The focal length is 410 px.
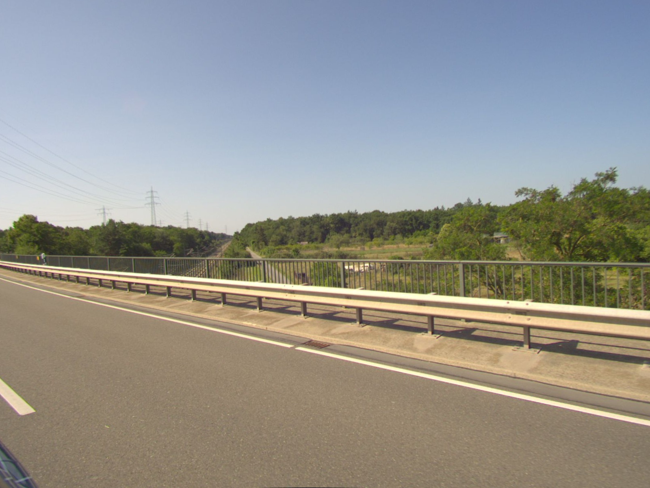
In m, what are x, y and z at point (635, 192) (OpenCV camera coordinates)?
(8.19, -1.32, 11.00)

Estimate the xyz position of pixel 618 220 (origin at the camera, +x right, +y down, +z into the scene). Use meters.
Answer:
(8.24, -0.65, 11.68)

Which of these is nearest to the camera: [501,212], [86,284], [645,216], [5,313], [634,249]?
[5,313]

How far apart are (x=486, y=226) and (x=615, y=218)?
17.4 ft

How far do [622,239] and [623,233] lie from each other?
36.1 inches

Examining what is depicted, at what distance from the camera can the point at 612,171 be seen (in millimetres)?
12225

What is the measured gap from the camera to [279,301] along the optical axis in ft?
31.0

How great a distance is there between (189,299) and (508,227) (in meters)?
10.4

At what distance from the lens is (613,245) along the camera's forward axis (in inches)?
456

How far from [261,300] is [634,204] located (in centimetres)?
1009

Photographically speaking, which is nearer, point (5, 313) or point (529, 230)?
point (5, 313)

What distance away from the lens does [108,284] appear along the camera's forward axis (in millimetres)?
15822

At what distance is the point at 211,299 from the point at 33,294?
8.24 m

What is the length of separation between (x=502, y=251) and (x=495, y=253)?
0.27 metres

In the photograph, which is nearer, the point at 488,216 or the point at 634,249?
the point at 634,249

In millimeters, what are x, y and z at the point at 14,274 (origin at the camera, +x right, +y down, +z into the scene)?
(-19695, 1892, 25073)

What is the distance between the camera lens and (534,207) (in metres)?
11.9

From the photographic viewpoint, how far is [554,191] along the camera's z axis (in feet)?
38.0

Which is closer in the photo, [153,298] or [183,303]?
[183,303]

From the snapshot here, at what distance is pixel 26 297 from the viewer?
13269 mm

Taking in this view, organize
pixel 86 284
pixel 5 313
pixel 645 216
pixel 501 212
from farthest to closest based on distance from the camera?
pixel 86 284
pixel 501 212
pixel 645 216
pixel 5 313

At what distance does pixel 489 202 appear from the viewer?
15030 millimetres

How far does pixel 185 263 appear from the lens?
12.4m
